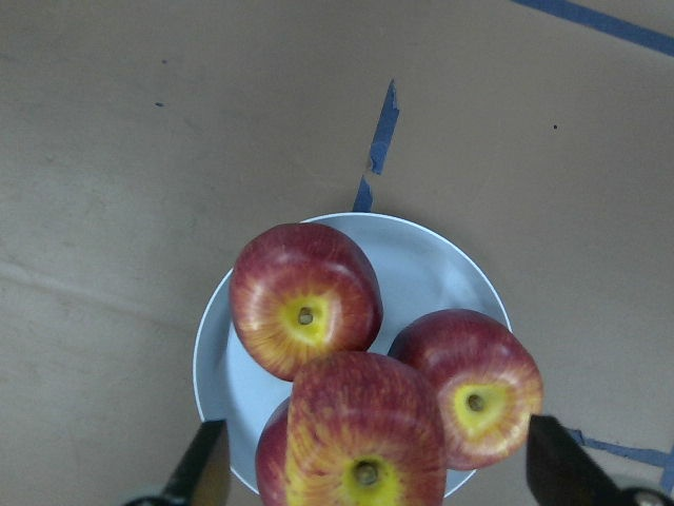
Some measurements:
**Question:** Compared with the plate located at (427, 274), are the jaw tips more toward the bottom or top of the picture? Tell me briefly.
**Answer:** The jaw tips are nearer the bottom of the picture than the plate located at (427, 274).

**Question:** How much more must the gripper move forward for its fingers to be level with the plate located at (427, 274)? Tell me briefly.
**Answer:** 0.131 metres more.

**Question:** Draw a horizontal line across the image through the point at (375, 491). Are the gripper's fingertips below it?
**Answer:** No.

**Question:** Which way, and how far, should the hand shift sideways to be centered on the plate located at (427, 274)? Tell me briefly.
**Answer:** That's 0.038 metres to the right.

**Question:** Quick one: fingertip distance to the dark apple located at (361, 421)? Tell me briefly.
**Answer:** The fingertips are 0.007 metres from the dark apple located at (361, 421).

